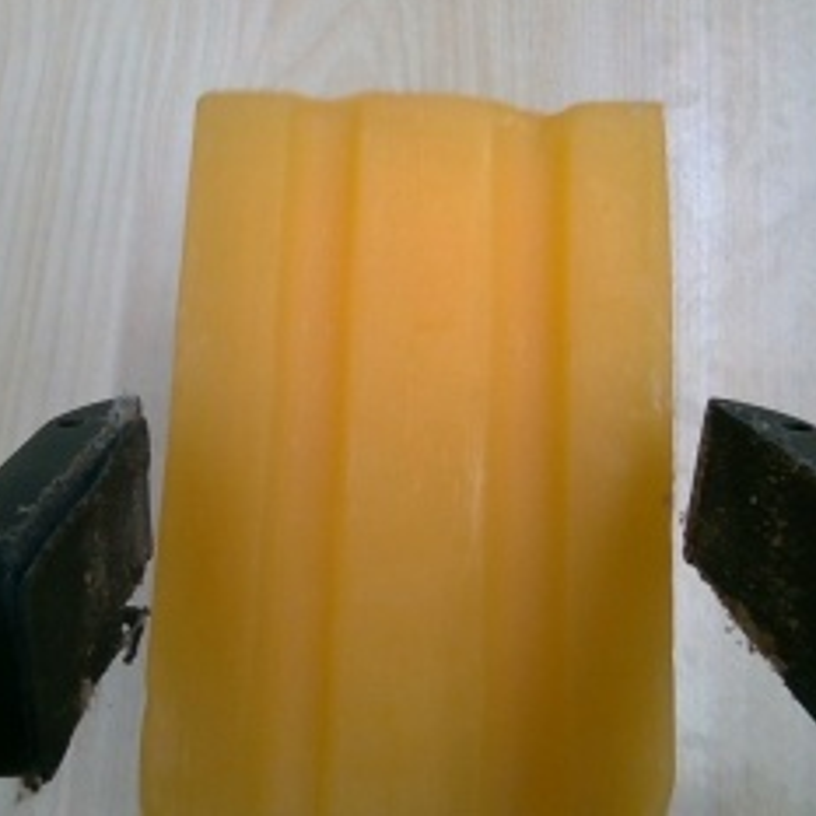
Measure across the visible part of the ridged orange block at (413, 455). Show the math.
Actual size ≈ 6.9 cm
Endpoints: (169, 455), (670, 455)
Apparent size = 670 − 169 = 501 px
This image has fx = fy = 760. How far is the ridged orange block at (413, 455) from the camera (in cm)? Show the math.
Distance from the camera = focal length × actual size / apparent size = 760 × 6.9 / 501 = 10.5 cm
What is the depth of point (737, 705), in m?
0.179
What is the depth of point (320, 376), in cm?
10.6
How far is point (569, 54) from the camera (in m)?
0.205
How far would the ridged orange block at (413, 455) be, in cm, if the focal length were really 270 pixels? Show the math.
Distance from the camera = focal length × actual size / apparent size = 270 × 6.9 / 501 = 3.7 cm
